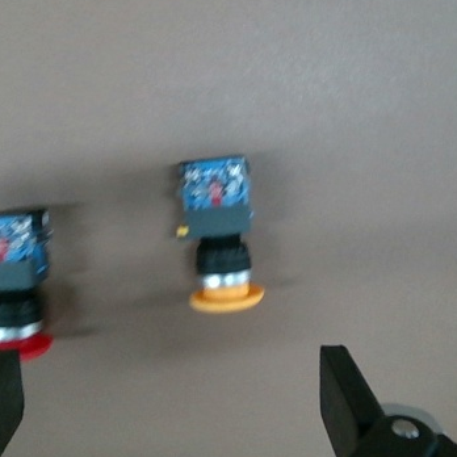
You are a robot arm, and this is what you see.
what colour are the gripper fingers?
black

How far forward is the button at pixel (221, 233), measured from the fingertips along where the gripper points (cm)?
10.0

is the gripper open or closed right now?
the gripper is open, with its two fingers spread wide apart.

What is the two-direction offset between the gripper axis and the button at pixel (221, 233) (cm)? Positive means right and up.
[+2.1, +1.7]

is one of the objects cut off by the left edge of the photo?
yes, one is

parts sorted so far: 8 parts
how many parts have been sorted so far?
8 parts

